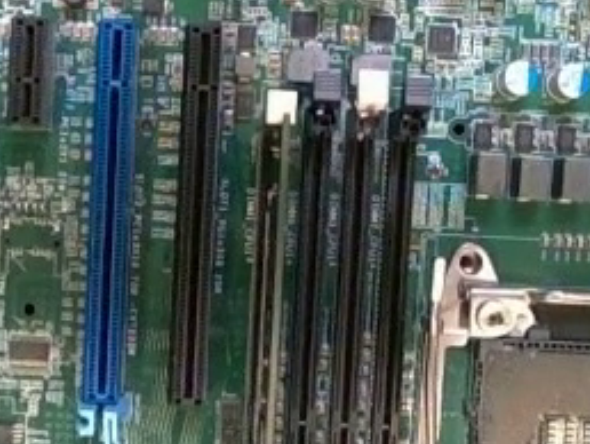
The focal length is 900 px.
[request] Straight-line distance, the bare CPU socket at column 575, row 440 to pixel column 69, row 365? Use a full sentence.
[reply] Measured point to point, the bare CPU socket at column 575, row 440 and pixel column 69, row 365 are 4.9 inches apart.
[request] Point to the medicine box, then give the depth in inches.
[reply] I can't tell, because I don't see any medicine box.
